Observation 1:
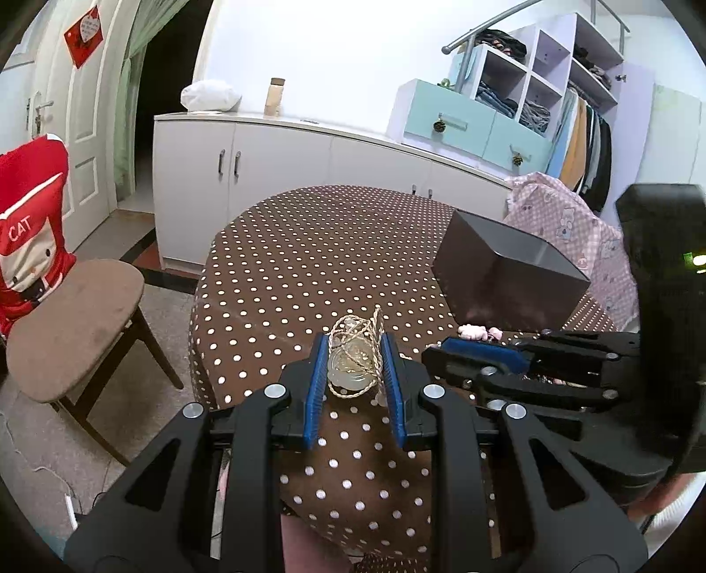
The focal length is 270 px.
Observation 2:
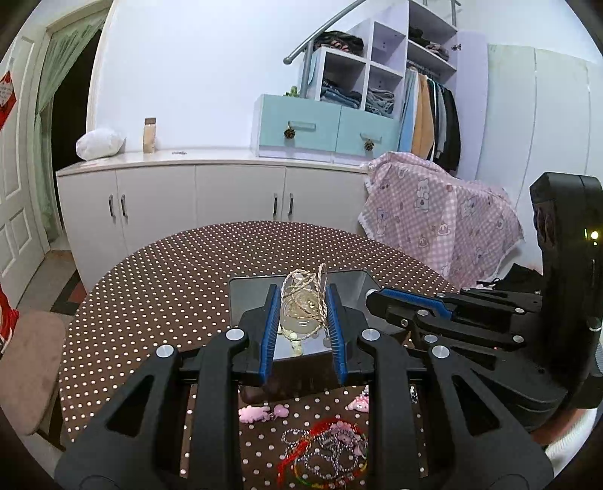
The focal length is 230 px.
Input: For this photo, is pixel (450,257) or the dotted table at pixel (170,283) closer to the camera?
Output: the dotted table at pixel (170,283)
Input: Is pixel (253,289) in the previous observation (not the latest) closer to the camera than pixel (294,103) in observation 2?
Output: yes
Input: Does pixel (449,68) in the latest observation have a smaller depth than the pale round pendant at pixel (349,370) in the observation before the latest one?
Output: no
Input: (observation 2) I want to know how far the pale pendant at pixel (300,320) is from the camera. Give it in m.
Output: 0.12 metres
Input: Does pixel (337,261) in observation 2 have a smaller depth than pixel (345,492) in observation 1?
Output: no
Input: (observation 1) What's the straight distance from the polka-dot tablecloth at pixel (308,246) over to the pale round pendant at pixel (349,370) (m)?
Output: 0.16 metres
